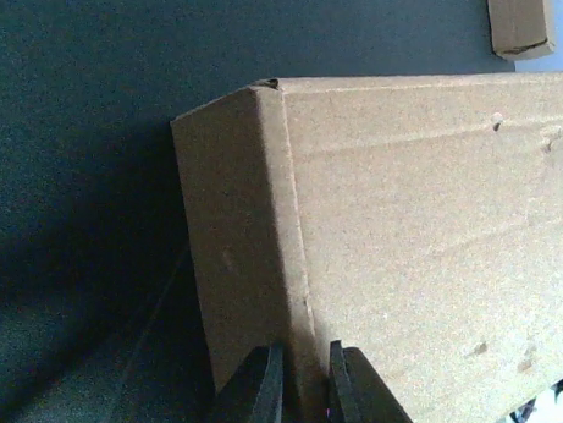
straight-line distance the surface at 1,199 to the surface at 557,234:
14.2 cm
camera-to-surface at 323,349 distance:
9.1 cm
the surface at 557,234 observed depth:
13.8 cm
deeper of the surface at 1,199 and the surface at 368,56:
The surface at 368,56
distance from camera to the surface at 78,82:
10.8 cm
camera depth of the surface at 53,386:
9.9 cm
